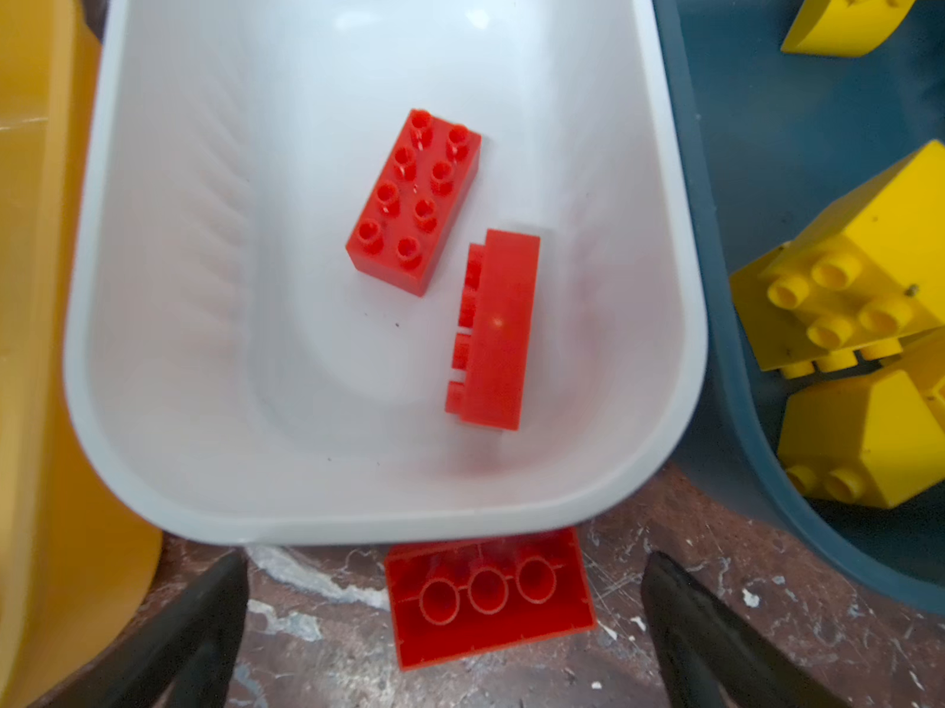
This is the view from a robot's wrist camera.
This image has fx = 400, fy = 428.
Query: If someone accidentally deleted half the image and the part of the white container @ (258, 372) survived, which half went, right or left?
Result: Right.
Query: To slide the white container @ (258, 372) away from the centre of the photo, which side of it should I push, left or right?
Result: Right.
